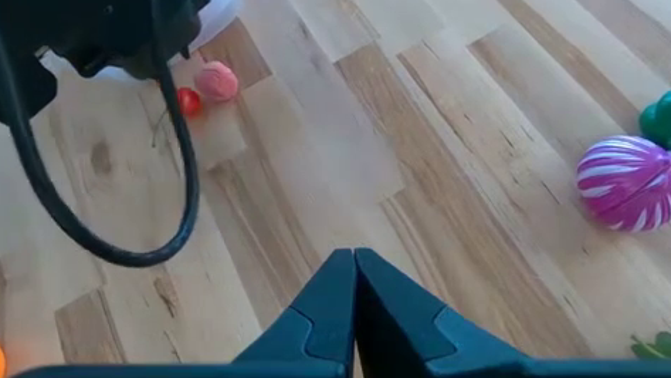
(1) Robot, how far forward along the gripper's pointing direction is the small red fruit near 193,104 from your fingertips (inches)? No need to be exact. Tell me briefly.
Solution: Close to 11 inches.
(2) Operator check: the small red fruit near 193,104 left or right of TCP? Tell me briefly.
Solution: Should be left.
